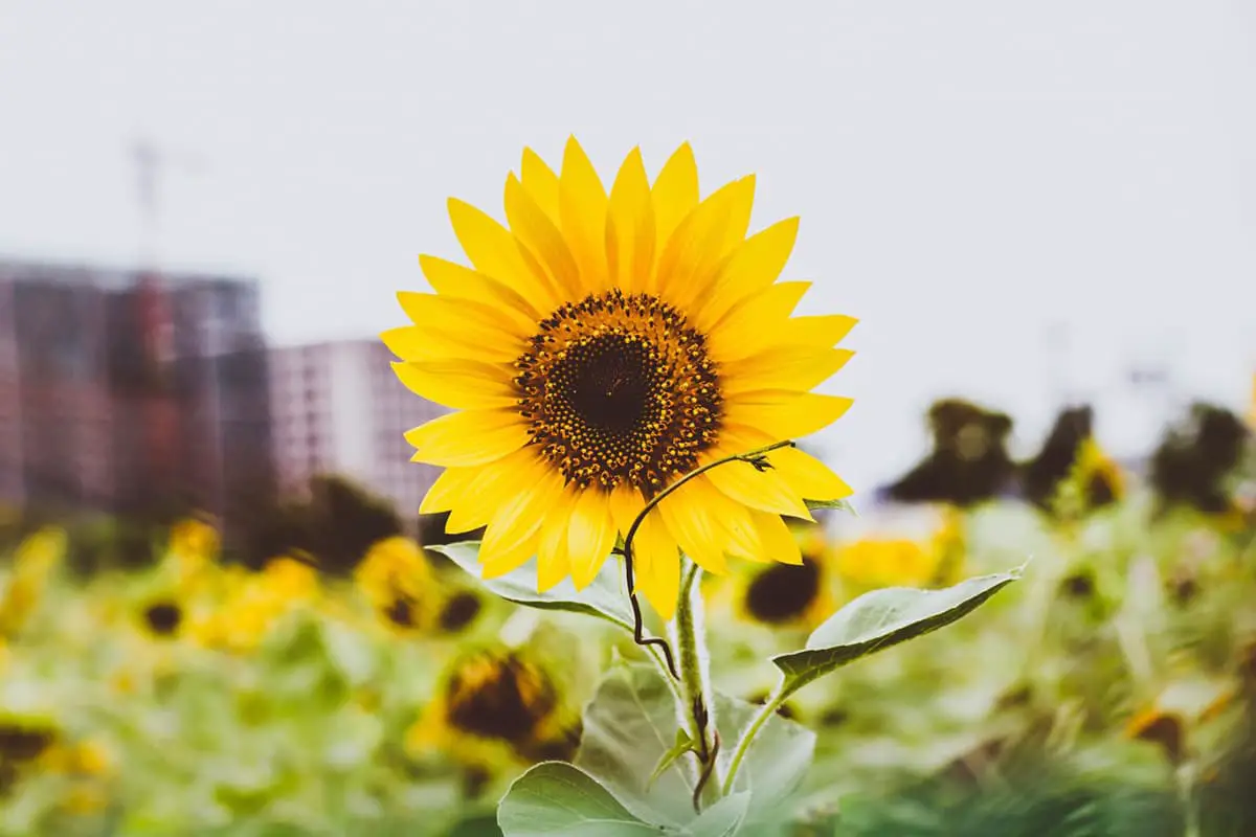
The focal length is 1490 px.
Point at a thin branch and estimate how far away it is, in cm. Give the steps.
Pixel: (648, 509)
Opposite edges: (633, 639), (736, 453)
Apparent size = √((736 - 633)² + (639 - 453)²) = 213 px
Real size ≈ 7.1 cm
Depth = focal length · real size / apparent size = 1490 · 7.1 / 213 = 49.7 cm
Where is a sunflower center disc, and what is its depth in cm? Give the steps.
Pixel: (621, 390)
Opposite edges: (538, 333), (705, 448)
Apparent size = √((705 - 538)² + (448 - 333)²) = 203 px
Real size ≈ 7.3 cm
Depth = focal length · real size / apparent size = 1490 · 7.3 / 203 = 53.6 cm
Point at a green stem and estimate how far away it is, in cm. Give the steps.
Pixel: (695, 683)
Opposite edges: (690, 565), (699, 809)
Apparent size = √((699 - 690)² + (809 - 565)²) = 244 px
Real size ≈ 8.5 cm
Depth = focal length · real size / apparent size = 1490 · 8.5 / 244 = 51.9 cm
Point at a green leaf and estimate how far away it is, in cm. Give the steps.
Pixel: (883, 624)
Opposite edges: (778, 666), (1022, 568)
Apparent size = √((1022 - 778)² + (666 - 568)²) = 263 px
Real size ≈ 8.9 cm
Depth = focal length · real size / apparent size = 1490 · 8.9 / 263 = 50.4 cm
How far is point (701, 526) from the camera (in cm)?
49.4
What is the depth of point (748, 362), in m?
0.518
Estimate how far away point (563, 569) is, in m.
0.498
